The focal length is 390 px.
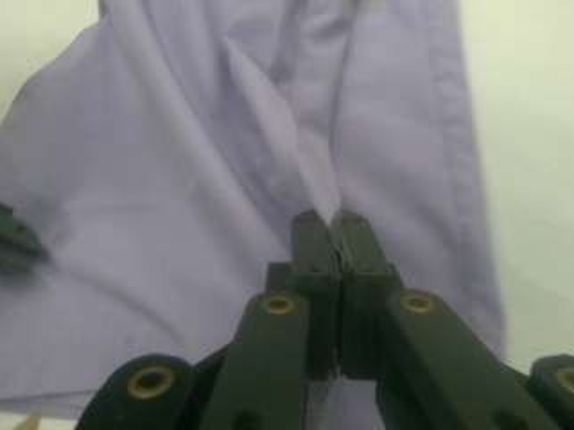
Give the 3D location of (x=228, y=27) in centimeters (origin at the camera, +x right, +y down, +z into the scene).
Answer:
(-2.8, -9.2, 19.0)

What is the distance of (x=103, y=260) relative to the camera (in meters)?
0.17

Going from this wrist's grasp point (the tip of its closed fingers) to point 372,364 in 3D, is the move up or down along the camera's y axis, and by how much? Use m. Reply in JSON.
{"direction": "down", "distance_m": 0.024}

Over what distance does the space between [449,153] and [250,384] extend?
0.492 ft

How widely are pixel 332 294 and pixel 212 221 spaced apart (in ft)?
0.31

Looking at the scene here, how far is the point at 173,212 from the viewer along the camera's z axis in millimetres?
173

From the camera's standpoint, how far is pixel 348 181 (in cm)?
17.1

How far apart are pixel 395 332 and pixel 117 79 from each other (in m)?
0.20

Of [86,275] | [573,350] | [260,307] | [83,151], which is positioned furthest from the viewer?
[83,151]

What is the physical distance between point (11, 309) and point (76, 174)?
0.217ft

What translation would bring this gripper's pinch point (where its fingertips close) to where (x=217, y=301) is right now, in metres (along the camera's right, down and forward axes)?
(-0.037, 0.027, 0.039)

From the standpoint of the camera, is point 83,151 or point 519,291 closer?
point 519,291

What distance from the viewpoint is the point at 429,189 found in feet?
0.54

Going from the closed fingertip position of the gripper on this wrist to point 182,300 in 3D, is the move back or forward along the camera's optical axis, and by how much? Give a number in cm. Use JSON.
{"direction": "forward", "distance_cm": 4.4}

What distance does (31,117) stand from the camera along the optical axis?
7.92 inches

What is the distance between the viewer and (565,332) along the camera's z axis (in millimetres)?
135

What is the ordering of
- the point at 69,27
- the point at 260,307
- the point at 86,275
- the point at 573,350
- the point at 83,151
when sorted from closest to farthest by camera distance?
the point at 260,307
the point at 573,350
the point at 86,275
the point at 83,151
the point at 69,27

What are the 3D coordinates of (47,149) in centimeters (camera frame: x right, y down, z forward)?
(-11.9, -3.3, 19.5)

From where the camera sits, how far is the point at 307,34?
185 millimetres

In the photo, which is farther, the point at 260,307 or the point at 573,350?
the point at 573,350

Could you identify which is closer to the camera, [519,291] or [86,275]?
[519,291]

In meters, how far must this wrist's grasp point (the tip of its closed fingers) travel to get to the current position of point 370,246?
0.03

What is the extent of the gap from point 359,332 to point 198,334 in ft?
0.28

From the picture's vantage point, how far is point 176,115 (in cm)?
17.9

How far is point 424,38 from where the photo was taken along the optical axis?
0.655ft

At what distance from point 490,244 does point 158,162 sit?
147 millimetres

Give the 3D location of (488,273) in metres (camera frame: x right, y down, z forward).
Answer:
(0.077, 0.022, 0.146)
